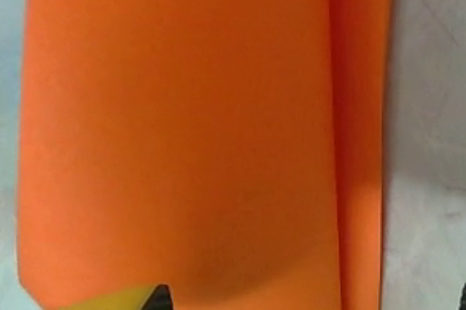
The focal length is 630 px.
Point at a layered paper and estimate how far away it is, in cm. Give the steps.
Location: (186, 46)
Edges: (24, 69), (381, 82)
Size in the image = √((381 − 24)² + (82 − 69)²) = 357 px
Actual size ≈ 5.2 cm
Distance from the camera = focal length × actual size ÷ size in the image = 630 × 5.2 ÷ 357 = 9.2 cm
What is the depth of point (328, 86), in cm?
9.8
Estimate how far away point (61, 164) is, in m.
0.088
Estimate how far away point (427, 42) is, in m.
0.091
